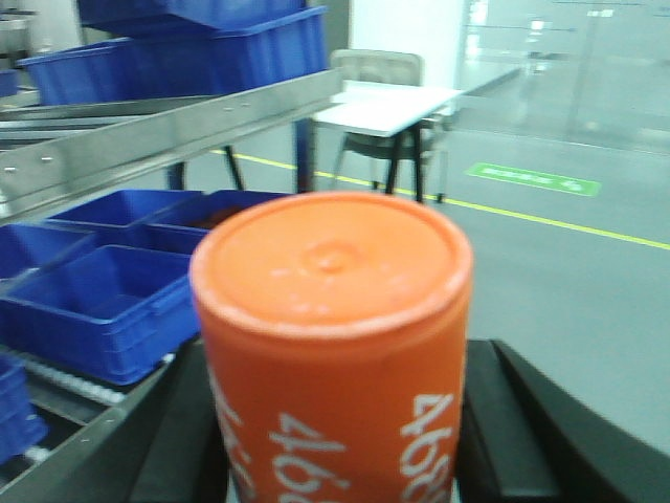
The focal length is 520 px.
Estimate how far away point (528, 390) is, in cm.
11.5
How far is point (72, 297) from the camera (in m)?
1.301
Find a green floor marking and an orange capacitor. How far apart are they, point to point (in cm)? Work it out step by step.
Green floor marking: at (533, 179), depth: about 420.7 cm
Orange capacitor: at (334, 314), depth: about 7.2 cm
Difference in the image plane: about 165.8 cm
Depth difference = 420.7 - 7.2 = 413.5 cm
Total distance = sqrt(difference in the image plane^2 + depth difference^2) = sqrt(165.8^2 + 413.5^2) = 445.5 cm
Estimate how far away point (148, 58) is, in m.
1.232
